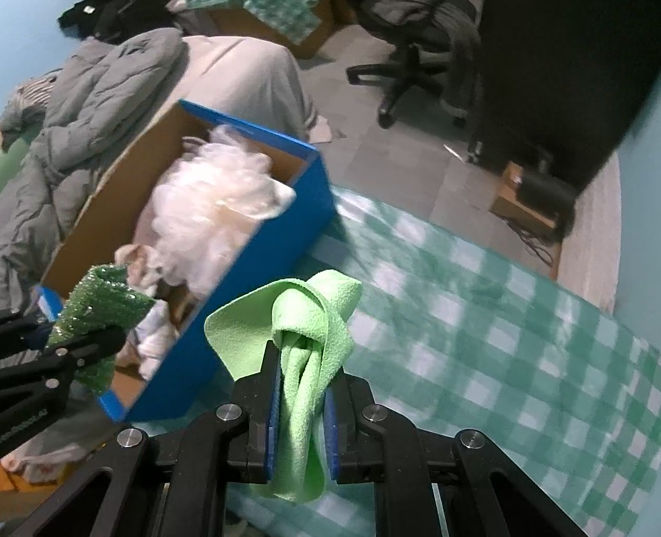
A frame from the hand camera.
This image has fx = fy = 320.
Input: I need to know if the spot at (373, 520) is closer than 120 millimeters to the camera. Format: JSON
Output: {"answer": false}
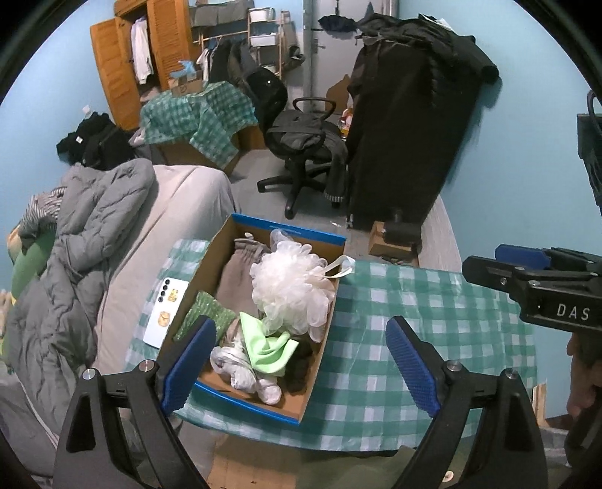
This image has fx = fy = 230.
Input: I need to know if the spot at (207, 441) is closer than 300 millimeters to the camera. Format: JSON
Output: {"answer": false}
